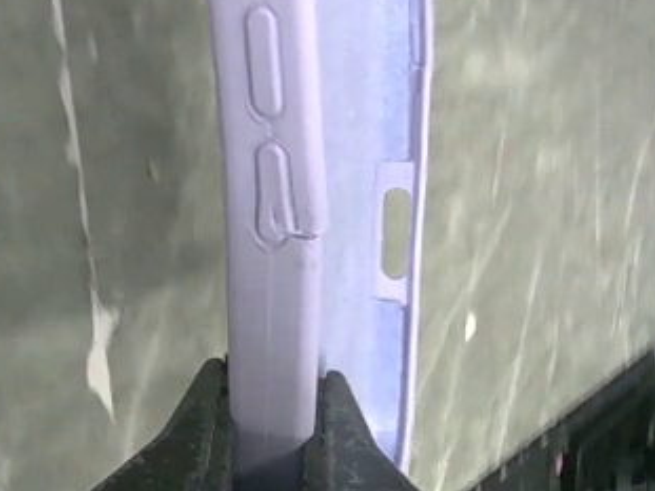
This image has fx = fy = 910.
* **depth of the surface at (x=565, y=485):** 45.0 centimeters.
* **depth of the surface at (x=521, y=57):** 36.9 centimeters.
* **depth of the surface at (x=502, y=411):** 39.8 centimeters.
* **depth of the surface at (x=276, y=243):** 10.0 centimeters.
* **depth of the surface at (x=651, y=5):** 45.9 centimeters.
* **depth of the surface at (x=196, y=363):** 25.4 centimeters.
